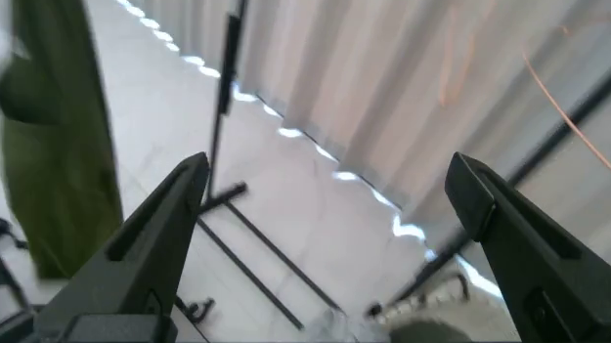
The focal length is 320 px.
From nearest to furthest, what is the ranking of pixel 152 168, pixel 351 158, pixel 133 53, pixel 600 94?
pixel 600 94, pixel 152 168, pixel 351 158, pixel 133 53

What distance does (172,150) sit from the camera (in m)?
1.42

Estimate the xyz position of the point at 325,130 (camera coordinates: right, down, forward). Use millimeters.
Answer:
(102, -215, 1671)

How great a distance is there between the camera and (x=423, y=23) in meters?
1.16

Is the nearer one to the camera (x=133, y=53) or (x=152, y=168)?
(x=152, y=168)

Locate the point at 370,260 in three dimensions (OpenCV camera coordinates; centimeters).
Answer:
(26.1, 36.1, 129.0)

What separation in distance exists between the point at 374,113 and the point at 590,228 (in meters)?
0.86

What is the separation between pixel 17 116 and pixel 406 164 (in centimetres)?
131.8

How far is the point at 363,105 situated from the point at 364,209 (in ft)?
1.59

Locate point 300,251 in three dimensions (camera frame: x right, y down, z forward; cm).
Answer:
(-1.9, 30.9, 122.6)

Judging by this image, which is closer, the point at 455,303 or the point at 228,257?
the point at 455,303

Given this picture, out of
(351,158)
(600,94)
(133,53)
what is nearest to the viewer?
(600,94)

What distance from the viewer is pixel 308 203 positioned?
1.42 m

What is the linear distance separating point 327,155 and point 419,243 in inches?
24.73

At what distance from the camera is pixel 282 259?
3.829 ft

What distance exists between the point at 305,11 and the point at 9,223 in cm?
137.1

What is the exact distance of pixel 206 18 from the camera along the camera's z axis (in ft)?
6.02

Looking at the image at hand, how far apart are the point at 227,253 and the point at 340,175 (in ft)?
2.36

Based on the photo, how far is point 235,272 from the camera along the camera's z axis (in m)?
1.08

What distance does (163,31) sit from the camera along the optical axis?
2149 mm

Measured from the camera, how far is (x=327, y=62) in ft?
4.95

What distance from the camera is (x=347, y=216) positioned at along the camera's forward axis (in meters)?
1.43

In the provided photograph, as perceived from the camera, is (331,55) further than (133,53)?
No
